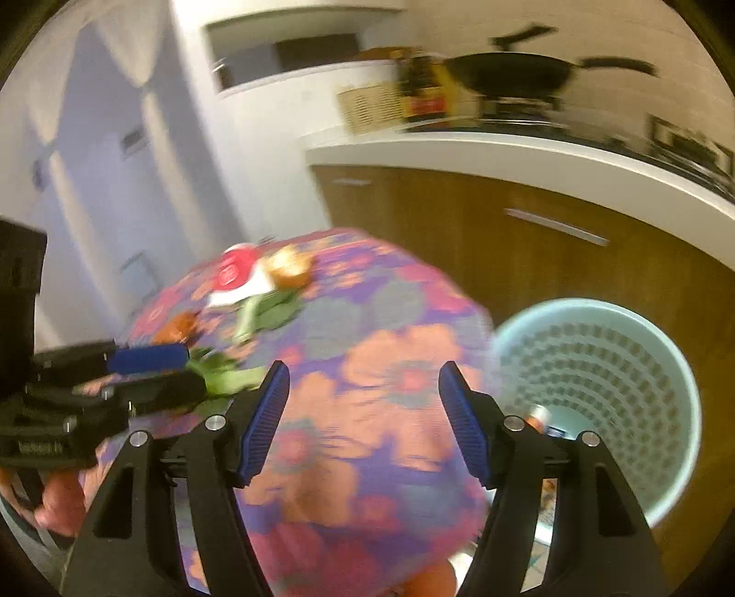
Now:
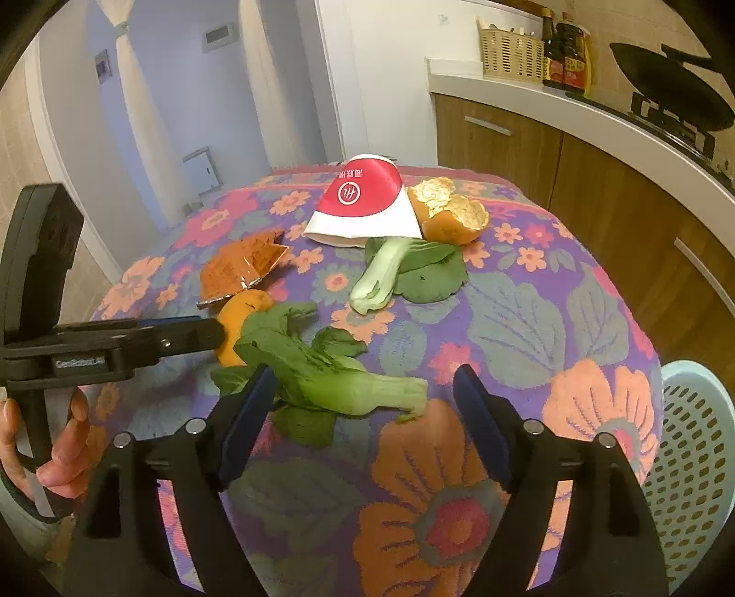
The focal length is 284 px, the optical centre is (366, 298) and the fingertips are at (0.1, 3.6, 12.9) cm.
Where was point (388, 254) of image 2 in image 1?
[248, 307]
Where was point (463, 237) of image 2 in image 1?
[296, 282]
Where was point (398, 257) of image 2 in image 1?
[255, 306]
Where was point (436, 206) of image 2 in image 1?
[277, 268]
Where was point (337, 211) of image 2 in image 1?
[223, 288]
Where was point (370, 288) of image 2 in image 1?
[242, 329]
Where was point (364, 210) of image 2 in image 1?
[238, 283]
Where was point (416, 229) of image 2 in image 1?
[270, 286]
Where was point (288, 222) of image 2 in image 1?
[203, 303]
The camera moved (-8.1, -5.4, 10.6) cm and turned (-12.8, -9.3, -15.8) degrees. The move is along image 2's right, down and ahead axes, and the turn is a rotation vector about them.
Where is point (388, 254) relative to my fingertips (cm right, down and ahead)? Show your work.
In image 1: (248, 307)
Lens distortion: too large to triangulate
Depth by eye ≈ 18.4 cm
Right of the camera = (x − centre x) × depth / focal length = (388 − 366) × 18.4 / 284 = 1.4 cm
Down from the camera = (y − centre y) × depth / focal length = (254 − 298) × 18.4 / 284 = -2.9 cm
Offset = (right, down, depth) − fingertips = (1.4, -2.9, 18.4) − (0.1, 3.6, 12.9) = (1.3, -6.5, 5.5) cm
Between the fingers? no
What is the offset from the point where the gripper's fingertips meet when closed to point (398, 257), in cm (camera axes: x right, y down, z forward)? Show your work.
In image 1: (255, 306)
Lens distortion: too large to triangulate
Depth by eye ≈ 18.3 cm
Right of the camera = (x − centre x) × depth / focal length = (398 − 366) × 18.3 / 284 = 2.1 cm
Down from the camera = (y − centre y) × depth / focal length = (257 − 298) × 18.3 / 284 = -2.6 cm
Offset = (right, down, depth) − fingertips = (2.1, -2.6, 18.3) − (0.1, 3.6, 12.9) = (2.0, -6.2, 5.4) cm
Between the fingers? no
